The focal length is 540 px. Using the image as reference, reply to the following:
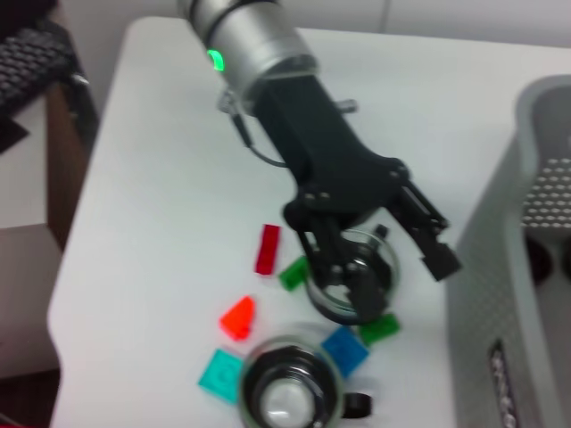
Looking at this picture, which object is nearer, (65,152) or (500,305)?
(500,305)

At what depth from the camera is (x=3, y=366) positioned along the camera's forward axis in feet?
3.476

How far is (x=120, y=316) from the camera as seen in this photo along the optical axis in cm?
45.1

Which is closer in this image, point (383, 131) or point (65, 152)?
point (383, 131)

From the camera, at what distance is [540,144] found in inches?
15.70

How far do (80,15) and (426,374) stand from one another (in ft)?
1.982

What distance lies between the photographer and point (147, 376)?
0.424m

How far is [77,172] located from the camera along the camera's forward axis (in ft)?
3.396

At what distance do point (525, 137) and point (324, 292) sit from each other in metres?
0.187

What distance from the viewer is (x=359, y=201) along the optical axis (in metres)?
0.294

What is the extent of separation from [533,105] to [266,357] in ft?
0.824

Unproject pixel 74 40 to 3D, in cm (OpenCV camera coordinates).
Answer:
(-29.4, -23.9, 74.1)

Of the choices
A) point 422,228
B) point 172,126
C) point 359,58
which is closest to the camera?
point 422,228

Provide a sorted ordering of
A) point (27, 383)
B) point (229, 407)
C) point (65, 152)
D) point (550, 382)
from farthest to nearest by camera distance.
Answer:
point (27, 383) → point (65, 152) → point (229, 407) → point (550, 382)

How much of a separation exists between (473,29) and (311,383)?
50.0cm

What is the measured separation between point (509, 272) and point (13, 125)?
2.505ft

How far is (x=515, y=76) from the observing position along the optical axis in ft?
2.106

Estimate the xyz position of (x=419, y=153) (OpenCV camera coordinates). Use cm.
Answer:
(13.4, -6.6, 56.5)

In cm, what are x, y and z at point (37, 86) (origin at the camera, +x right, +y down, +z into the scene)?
(-39.7, -20.5, 85.6)

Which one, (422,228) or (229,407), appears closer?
(422,228)

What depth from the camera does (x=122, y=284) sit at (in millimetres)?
467

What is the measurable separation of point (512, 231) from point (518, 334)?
0.198ft

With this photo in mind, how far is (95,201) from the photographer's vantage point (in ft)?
1.685
